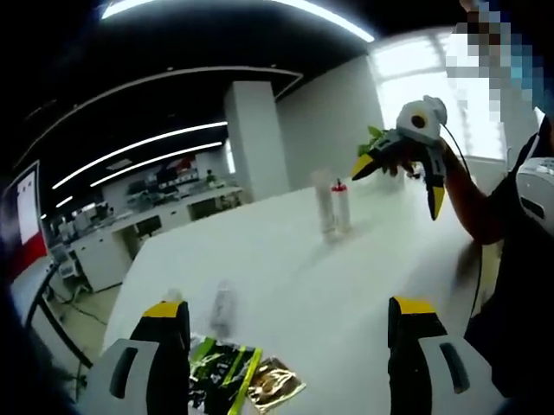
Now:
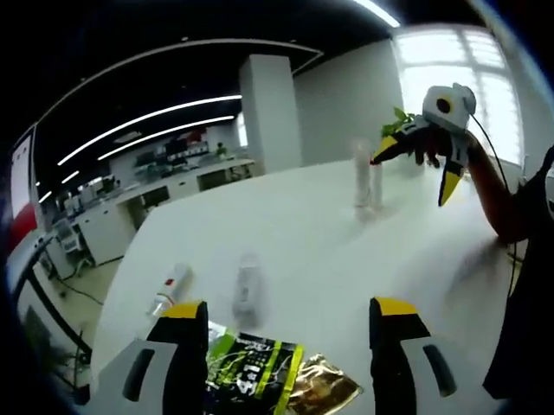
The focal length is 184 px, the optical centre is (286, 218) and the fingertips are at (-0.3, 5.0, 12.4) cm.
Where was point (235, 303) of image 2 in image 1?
[212, 318]
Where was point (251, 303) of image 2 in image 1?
[224, 317]
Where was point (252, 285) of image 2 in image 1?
[225, 304]
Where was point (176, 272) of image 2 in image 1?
[169, 296]
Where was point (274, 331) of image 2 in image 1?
[244, 341]
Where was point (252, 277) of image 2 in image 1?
[225, 298]
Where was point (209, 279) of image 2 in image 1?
[196, 301]
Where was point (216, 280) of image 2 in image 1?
[201, 301]
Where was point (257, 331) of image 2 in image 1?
[229, 339]
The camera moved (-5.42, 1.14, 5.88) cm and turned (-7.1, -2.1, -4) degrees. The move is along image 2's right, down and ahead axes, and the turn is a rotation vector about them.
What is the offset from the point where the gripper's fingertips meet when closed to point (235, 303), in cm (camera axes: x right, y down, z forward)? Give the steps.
Match in image 1: (212, 318)
Lens distortion: too large to triangulate
Depth by eye ≈ 20.1 cm
Right of the camera ≈ -6.3 cm
Down from the camera ≈ 10.4 cm
From the fingertips = (right, down, depth) − fingertips = (-6.3, 10.4, 20.1) − (-0.3, 5.0, 12.4) = (-6.0, 5.4, 7.7) cm
Between the fingers? no
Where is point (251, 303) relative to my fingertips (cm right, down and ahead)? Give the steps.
Match in image 1: (224, 317)
Lens distortion: too large to triangulate
Depth by eye ≈ 20.0 cm
Right of the camera ≈ -4.1 cm
Down from the camera ≈ 10.1 cm
From the fingertips = (right, down, depth) − fingertips = (-4.1, 10.1, 20.0) − (-0.3, 5.0, 12.4) = (-3.8, 5.1, 7.6) cm
Between the fingers? no
